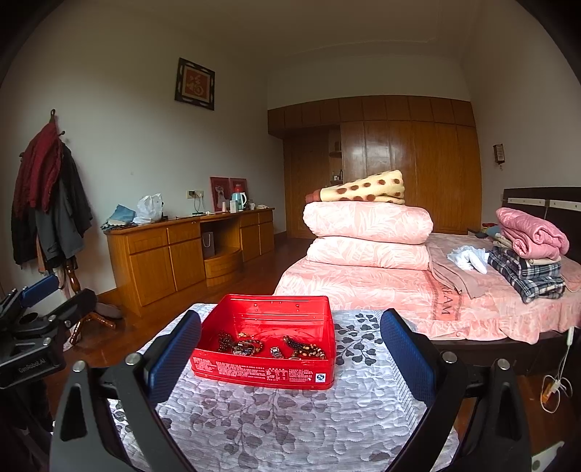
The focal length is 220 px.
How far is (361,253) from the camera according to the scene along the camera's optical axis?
1.041 m

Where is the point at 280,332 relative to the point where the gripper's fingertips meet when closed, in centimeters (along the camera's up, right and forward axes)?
(-15.5, -2.4, 35.0)

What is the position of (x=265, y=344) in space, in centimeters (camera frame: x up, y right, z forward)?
(-20.2, -5.3, 43.2)

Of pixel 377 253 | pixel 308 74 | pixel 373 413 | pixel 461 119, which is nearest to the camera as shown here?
pixel 373 413

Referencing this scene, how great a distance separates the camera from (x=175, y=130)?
6.600 feet

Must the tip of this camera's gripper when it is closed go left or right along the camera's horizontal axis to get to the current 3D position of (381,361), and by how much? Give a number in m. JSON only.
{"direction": "right", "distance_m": 0.168}

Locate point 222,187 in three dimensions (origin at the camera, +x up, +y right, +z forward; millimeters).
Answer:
(818, -923, 2857)

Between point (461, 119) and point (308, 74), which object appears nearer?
point (461, 119)

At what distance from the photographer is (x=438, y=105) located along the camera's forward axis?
243.2 centimetres

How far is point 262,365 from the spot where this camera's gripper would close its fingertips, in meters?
0.226

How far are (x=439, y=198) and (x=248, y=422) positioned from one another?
3.637 m

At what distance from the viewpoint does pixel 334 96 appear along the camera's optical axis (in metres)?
3.137

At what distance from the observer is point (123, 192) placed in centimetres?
157.7

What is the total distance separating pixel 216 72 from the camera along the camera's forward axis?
7.759 ft

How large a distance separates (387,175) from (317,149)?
3301 millimetres

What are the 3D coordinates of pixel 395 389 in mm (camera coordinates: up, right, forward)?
(-228, 168, 278)

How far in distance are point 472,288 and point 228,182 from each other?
2.985 metres

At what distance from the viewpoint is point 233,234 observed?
8.329 ft

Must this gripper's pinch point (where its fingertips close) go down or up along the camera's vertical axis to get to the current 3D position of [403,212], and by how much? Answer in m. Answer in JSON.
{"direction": "up", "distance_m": 0.200}

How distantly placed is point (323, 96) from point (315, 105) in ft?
0.797

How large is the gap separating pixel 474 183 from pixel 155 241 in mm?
4129

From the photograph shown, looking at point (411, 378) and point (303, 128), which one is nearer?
point (411, 378)

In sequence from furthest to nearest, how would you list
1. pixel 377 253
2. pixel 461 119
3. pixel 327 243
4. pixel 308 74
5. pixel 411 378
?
1. pixel 308 74
2. pixel 461 119
3. pixel 327 243
4. pixel 377 253
5. pixel 411 378

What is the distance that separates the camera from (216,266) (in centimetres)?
213.4

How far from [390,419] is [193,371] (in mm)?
340

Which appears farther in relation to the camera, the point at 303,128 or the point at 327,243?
the point at 303,128

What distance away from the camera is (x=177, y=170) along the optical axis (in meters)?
2.148
